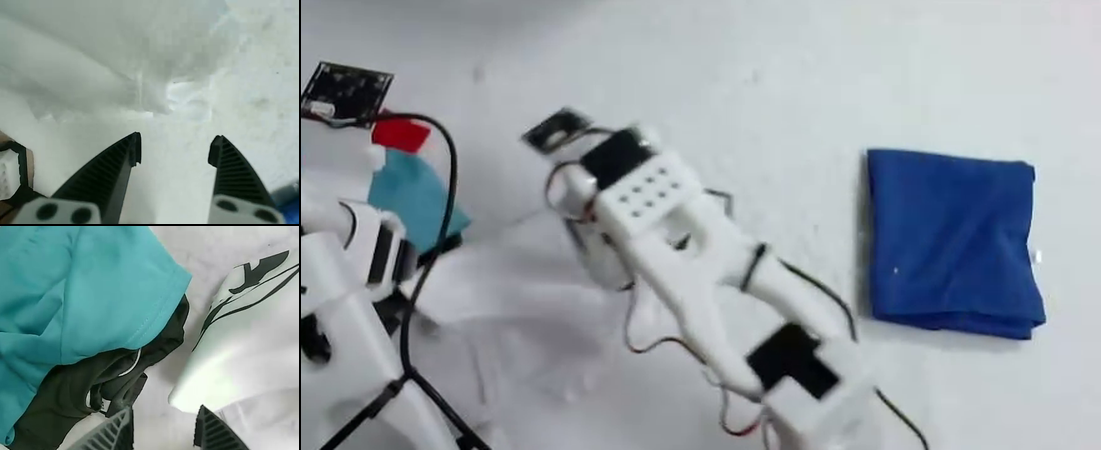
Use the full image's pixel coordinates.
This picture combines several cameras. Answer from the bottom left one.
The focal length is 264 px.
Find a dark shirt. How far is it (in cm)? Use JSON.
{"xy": [95, 378], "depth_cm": 22.2}
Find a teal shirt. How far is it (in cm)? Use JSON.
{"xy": [61, 302], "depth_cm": 18.6}
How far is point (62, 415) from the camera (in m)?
0.248
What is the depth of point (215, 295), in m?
0.236
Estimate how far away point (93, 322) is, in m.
0.185
